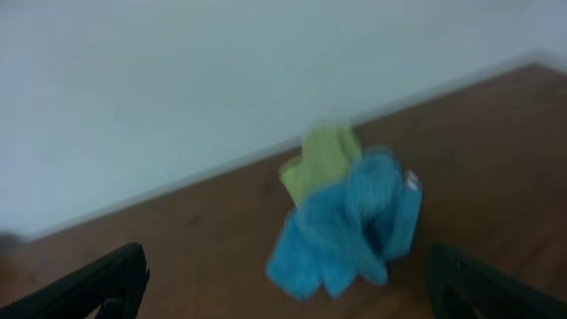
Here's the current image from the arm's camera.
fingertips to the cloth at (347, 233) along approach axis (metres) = 0.19
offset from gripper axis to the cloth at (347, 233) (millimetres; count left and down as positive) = -76, 145
